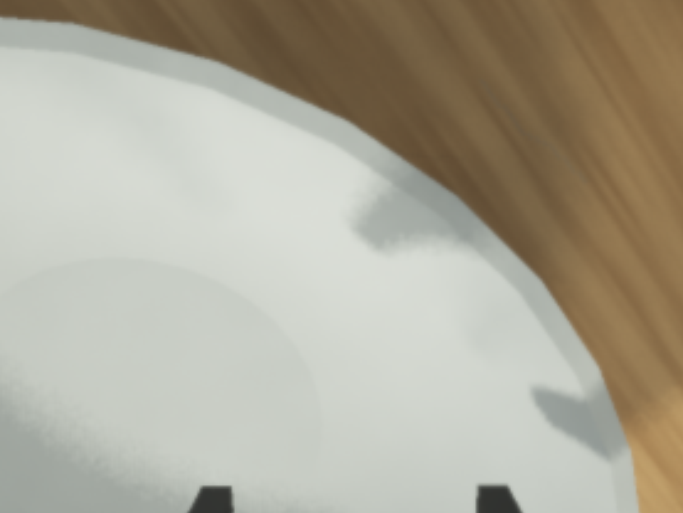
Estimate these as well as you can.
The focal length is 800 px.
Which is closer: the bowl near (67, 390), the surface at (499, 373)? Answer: the surface at (499, 373)
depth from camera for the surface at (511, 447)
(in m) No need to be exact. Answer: 0.13 metres
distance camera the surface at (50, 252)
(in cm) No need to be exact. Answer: 15 centimetres
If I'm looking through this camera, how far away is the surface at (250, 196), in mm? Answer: 129 millimetres
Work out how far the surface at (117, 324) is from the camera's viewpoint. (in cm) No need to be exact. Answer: 15 centimetres
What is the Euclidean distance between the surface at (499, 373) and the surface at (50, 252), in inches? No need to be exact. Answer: 3 inches
